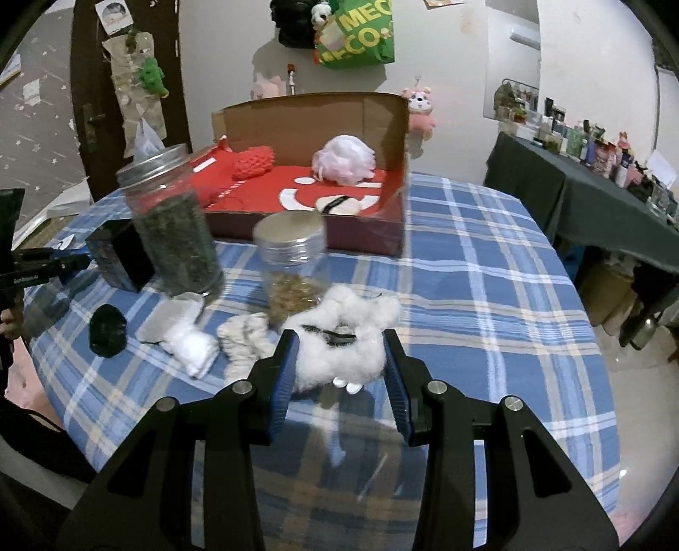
How far away from the viewer does the surface at (363,104) sit? -> About 0.371 meters
Need depth of the surface at (222,185) from the camera. -> About 0.411 meters
What's the range from the camera to the surface at (246,179)? -> About 0.427 meters
Please tell me the depth of the surface at (215,226) as seen from the camera. -> About 0.262 meters
depth check: the surface at (221,196) beyond the surface at (392,91)? -> No
Determine the distance from the surface at (392,91) to the surface at (363,104). -> About 0.898 meters
